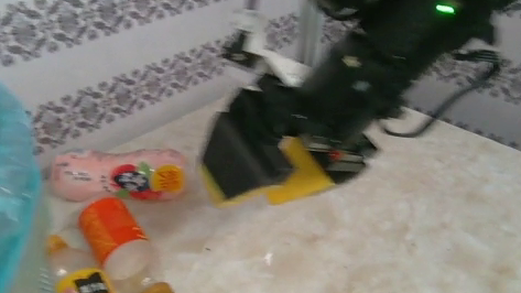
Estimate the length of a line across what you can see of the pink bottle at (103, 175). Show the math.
Physical span ≈ 17.3 cm
Endpoints: (51, 175), (184, 175)
Apparent span = 184 − 51 = 133 px
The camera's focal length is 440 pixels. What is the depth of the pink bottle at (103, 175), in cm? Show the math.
Distance = focal length × physical span / apparent span = 440 × 17.3 / 133 = 57.2 cm
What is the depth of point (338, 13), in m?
0.26
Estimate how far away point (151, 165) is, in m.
0.55
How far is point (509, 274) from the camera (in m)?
0.48
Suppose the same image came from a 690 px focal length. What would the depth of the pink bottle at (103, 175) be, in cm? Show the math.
Distance = focal length × physical span / apparent span = 690 × 17.3 / 133 = 89.8 cm
